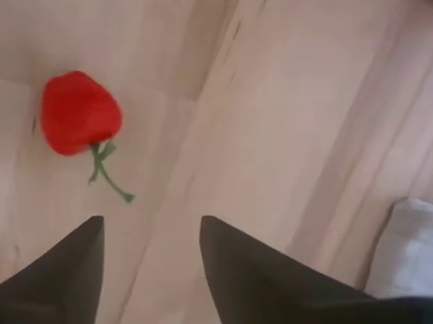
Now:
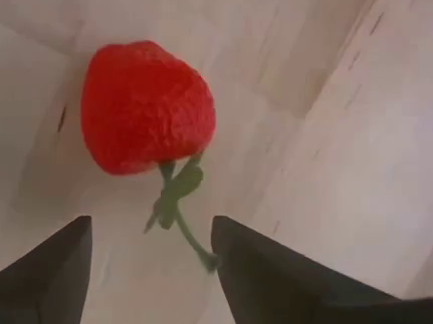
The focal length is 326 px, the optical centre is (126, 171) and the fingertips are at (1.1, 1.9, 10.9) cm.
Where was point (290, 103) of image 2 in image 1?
[185, 92]
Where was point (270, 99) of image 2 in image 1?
[169, 92]
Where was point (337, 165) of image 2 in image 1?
[227, 128]
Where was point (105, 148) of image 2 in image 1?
[57, 140]
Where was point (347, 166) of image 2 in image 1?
[235, 128]
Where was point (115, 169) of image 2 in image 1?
[65, 152]
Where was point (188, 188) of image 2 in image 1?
[106, 155]
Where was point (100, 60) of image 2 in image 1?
[49, 86]
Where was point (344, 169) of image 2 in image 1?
[233, 130]
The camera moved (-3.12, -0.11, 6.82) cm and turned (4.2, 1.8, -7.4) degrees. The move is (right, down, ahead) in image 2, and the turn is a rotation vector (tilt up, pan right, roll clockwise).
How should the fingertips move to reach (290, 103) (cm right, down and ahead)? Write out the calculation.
Match in image 1: (185, 92)
Lens distortion: small
Without the rotation = (185, 92) rotated by (-4.2, -1.8, 7.4) degrees = (182, 125)
Shift in x = 182 − 290 = -108 px
Pixels from centre = 182 − 126 = 56 px
Depth = (focal length × move right − pixels from centre × move ahead) / shift = (326 × (-3.12) − 56 × 6.82) / (-108) = (-1017.12 − 381.92) / (-108) = -1399.04 / (-108) = 13.0 cm
Right of the camera = (x − centre x) × depth / focal length = (290 − 126) × 13.0 / 326 = 6.5 cm
Down from the camera = (y − centre y) × depth / focal length = (103 − 171) × 13.0 / 326 = -2.7 cm
From the fingertips = (right, down, depth) − fingertips = (6.5, -2.7, 13.0) − (1.1, 1.9, 10.9) = (5.4, -4.6, 2.1) cm
Between the fingers? no
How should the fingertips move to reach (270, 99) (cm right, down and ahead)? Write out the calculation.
Match in image 1: (169, 92)
Lens distortion: small
Without the rotation = (169, 92) rotated by (-4.2, -1.8, 7.4) degrees = (166, 122)
Shift in x = 166 − 270 = -104 px
Pixels from centre = 166 − 126 = 40 px
Depth = (focal length × move right − pixels from centre × move ahead) / shift = (326 × (-3.12) − 40 × 6.82) / (-104) = (-1017.12 − 272.8) / (-104) = -1289.92 / (-104) = 12.4 cm
Right of the camera = (x − centre x) × depth / focal length = (270 − 126) × 12.4 / 326 = 5.5 cm
Down from the camera = (y − centre y) × depth / focal length = (99 − 171) × 12.4 / 326 = -2.7 cm
From the fingertips = (right, down, depth) − fingertips = (5.5, -2.7, 12.4) − (1.1, 1.9, 10.9) = (4.4, -4.6, 1.5) cm
Between the fingers? no
